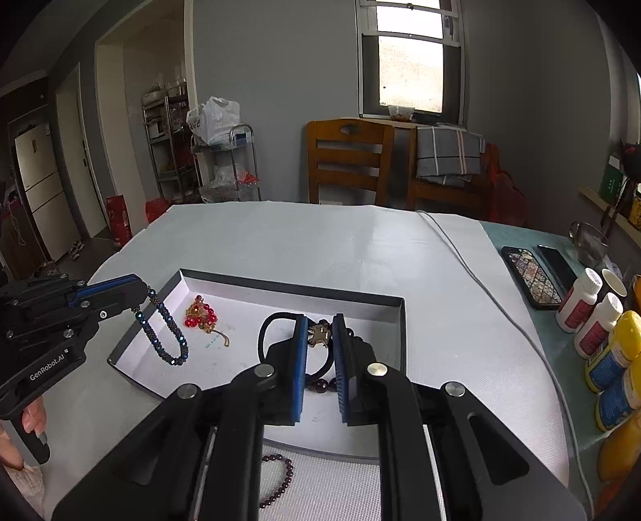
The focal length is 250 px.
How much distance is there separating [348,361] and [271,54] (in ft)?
4.467

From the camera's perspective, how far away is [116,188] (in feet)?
5.329

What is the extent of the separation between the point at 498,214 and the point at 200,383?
113.1 centimetres

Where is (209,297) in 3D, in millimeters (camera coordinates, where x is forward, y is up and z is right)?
(319, -51, -154)

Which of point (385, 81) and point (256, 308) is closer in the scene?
point (256, 308)

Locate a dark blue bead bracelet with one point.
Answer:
[167, 333]

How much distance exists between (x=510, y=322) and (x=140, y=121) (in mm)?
2846

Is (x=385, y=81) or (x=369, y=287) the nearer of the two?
(x=369, y=287)

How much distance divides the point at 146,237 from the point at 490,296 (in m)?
0.687

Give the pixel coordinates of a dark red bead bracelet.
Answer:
(276, 479)

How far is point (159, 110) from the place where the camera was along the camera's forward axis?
168.2cm

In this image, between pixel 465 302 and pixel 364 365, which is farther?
pixel 465 302

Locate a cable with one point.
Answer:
(474, 277)

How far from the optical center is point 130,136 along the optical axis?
1.625 m

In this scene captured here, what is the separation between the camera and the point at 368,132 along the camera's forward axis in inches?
39.68

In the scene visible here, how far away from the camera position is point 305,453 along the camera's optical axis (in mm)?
153

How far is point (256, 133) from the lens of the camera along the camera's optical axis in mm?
1165

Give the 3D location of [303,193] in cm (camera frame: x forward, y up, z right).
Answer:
(135.0, 37.3, -9.4)

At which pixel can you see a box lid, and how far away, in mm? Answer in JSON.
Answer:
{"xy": [374, 305], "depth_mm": 269}

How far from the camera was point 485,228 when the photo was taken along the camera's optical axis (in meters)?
0.458

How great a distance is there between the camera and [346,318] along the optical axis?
0.286 meters

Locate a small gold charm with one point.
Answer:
(320, 334)
